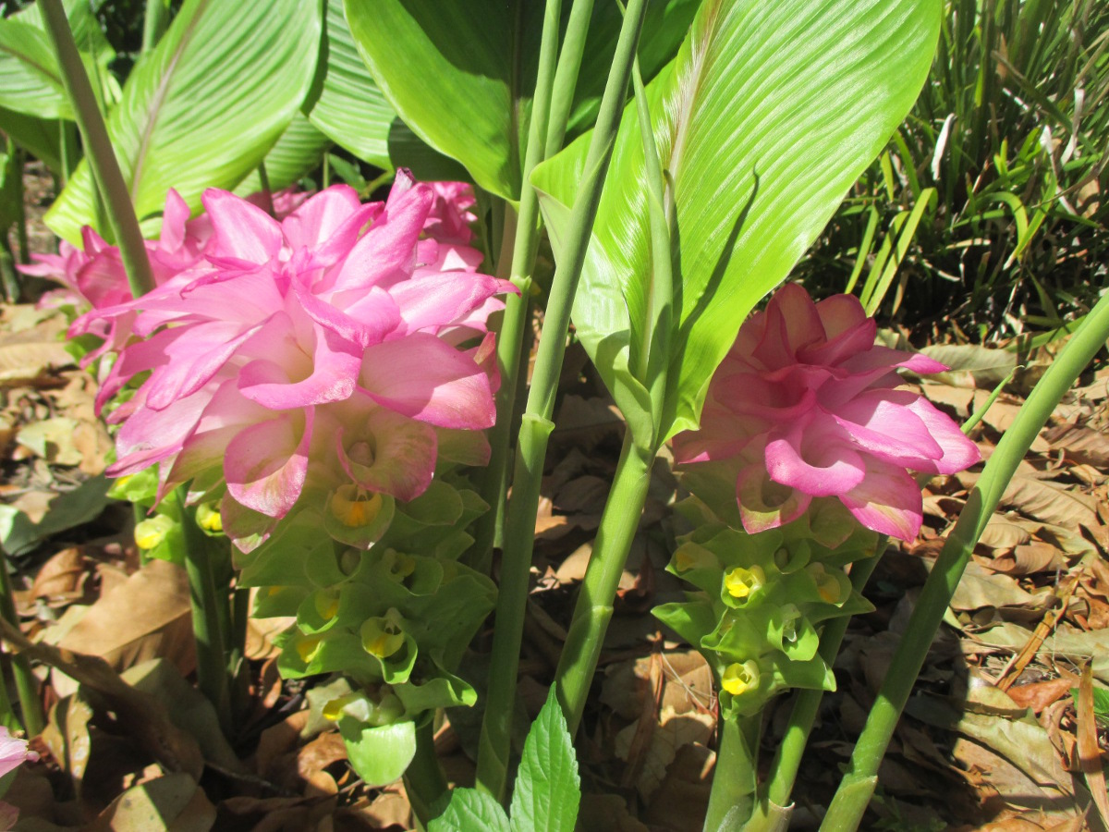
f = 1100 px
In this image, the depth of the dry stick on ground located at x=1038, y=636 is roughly 40.1 centimetres.
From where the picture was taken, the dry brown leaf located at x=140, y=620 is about 39.9 centimetres away.
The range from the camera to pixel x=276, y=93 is 34.8 centimetres.
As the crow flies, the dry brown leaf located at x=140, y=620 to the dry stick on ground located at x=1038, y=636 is 32.7 centimetres.
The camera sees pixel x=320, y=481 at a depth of 26.6 centimetres.
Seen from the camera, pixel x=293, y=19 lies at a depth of 35.2 centimetres.
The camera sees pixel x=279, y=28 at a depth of 35.7 centimetres.
